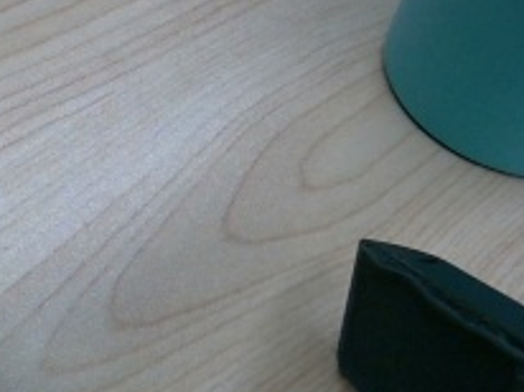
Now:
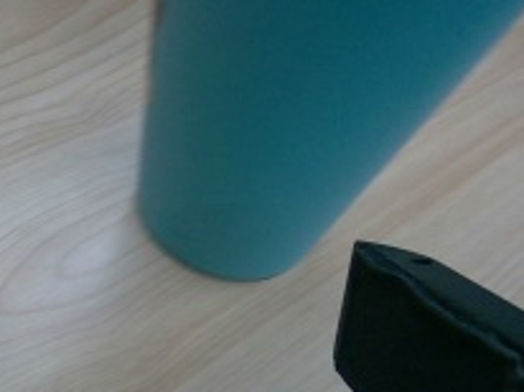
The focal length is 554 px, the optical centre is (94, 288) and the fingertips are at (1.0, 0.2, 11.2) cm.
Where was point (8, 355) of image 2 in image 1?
[259, 302]
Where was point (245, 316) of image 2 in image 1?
out of view
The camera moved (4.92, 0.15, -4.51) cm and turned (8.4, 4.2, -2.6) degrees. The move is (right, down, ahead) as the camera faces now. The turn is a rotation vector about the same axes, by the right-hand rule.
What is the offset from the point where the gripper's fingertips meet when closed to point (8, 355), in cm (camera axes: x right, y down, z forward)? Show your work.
In image 1: (259, 302)
Lens distortion: small
Corrected for the turn = (259, 302) rotated by (-8.4, -4.2, 2.6) degrees = (215, 390)
Disparity in x = 215 − 8 = 207 px
Pixels from centre = 215 − 94 = 121 px
Depth = (focal length × move right − pixels from centre × move ahead) ÷ disparity = (554 × 4.92 − 121 × (-4.51)) ÷ 207 = (2725.68 − (-545.71)) ÷ 207 = 3271.39 ÷ 207 = 15.8 cm
Right of the camera = (x − centre x) × depth ÷ focal length = (8 − 94) × 15.8 ÷ 554 = -2.5 cm
Down from the camera = (y − centre y) × depth ÷ focal length = (355 − 288) × 15.8 ÷ 554 = 1.9 cm
From the fingertips = (right, down, depth) − fingertips = (-2.5, 1.9, 15.8) − (1.0, 0.2, 11.2) = (-3.5, 1.7, 4.6) cm
Would closing now pinch that exact spot? no
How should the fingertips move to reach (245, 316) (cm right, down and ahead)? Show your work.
In image 1: out of view, so can't triangulate
Depth by eye ≈ 17.2 cm
Right of the camera = (x − centre x) × depth ÷ focal length = (245 − 94) × 17.2 ÷ 554 = 4.7 cm
Down from the camera = (y − centre y) × depth ÷ focal length = (316 − 288) × 17.2 ÷ 554 = 0.9 cm
From the fingertips = (right, down, depth) − fingertips = (4.7, 0.9, 17.2) − (1.0, 0.2, 11.2) = (3.7, 0.7, 6.0) cm
Would closing now pinch that exact spot? no
